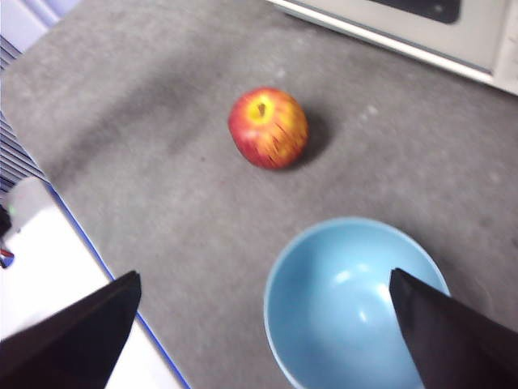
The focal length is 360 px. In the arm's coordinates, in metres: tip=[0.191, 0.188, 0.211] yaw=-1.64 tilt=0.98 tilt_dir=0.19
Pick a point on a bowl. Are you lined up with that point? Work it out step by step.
Bowl: pixel (333, 332)
Where the gripper would land, going straight down: (354, 359)
Offset right in the picture ≈ -0.013 m
Offset up in the picture ≈ 0.019 m
Picture right, in the arm's axes = (cos(yaw), sin(yaw)) = (cos(-1.64), sin(-1.64)) = (-0.069, -0.998)
Picture up, in the arm's axes = (-sin(yaw), cos(yaw)) = (0.998, -0.069)
Move = offset right · picture right + offset up · picture up = -0.013 · (-0.069, -0.998) + 0.019 · (0.998, -0.069) = (0.020, 0.012) m
New position = tip + move = (0.191, 0.188) + (0.020, 0.012) = (0.211, 0.200) m
Length of the move = √(0.020² + 0.012²) = 0.023 m
Lined up (within 0.02 m)? 0.023 ≥ 0.02, so no
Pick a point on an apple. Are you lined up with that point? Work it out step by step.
Apple: pixel (267, 119)
Where the gripper would land, going straight down: (354, 359)
Offset right in the picture ≈ -0.043 m
Offset up in the picture ≈ 0.189 m
Picture right, in the arm's axes = (cos(yaw), sin(yaw)) = (cos(-1.64), sin(-1.64)) = (-0.069, -0.998)
Picture up, in the arm's axes = (-sin(yaw), cos(yaw)) = (0.998, -0.069)
Move = offset right · picture right + offset up · picture up = -0.043 · (-0.069, -0.998) + 0.189 · (0.998, -0.069) = (0.192, 0.030) m
New position = tip + move = (0.191, 0.188) + (0.192, 0.030) = (0.383, 0.218) m
Length of the move = √(0.192² + 0.030²) = 0.194 m
Lined up (within 0.02 m)? 0.194 ≥ 0.02, so no
